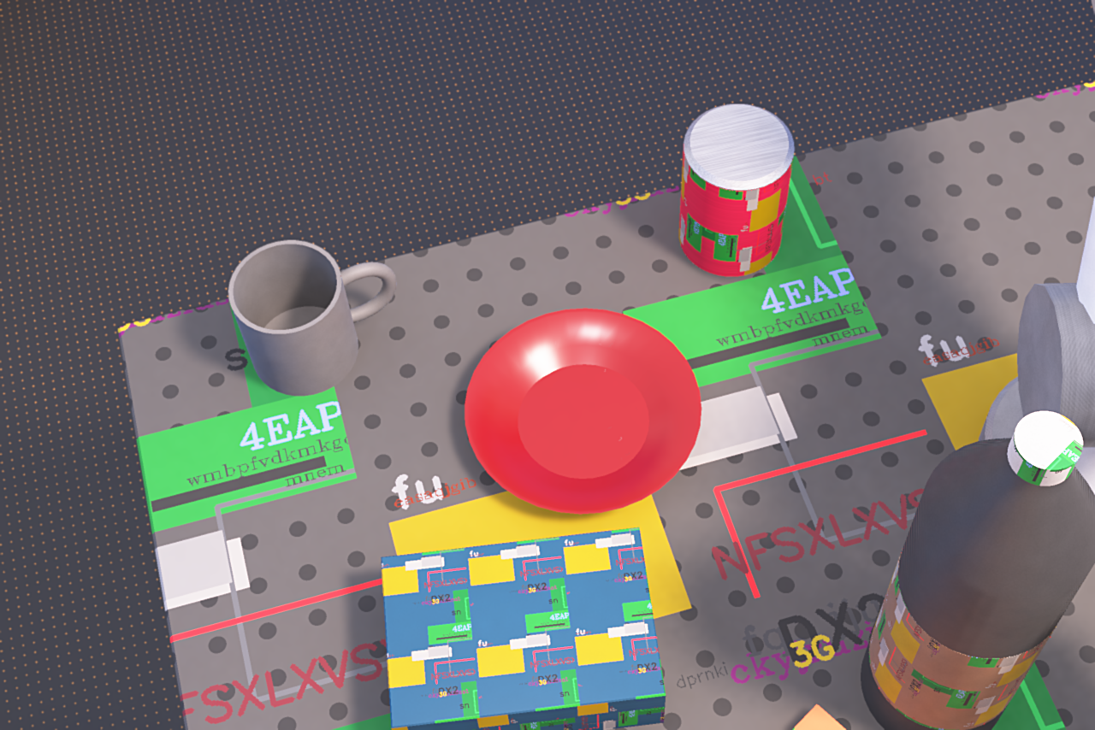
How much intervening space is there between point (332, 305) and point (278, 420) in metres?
0.10

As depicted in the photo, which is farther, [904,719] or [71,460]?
[71,460]

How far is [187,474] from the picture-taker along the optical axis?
1.08 m

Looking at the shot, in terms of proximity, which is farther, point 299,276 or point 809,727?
point 299,276

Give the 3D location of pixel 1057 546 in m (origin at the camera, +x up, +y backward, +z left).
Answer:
(-0.085, -0.749, -0.239)

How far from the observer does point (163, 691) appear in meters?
1.72

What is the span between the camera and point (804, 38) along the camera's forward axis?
2.18 m

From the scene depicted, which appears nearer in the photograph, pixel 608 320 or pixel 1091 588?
pixel 1091 588

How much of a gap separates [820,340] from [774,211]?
98mm

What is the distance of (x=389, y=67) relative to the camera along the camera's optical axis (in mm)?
2177

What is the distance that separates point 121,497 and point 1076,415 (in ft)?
4.06

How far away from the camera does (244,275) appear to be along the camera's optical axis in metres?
1.08

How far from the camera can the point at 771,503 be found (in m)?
1.05

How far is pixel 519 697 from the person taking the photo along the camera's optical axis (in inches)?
36.86

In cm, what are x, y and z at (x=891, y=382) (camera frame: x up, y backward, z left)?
(-1.2, -109.6, -23.6)

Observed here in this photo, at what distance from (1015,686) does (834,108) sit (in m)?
1.33

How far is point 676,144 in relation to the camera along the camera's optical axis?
208.9cm
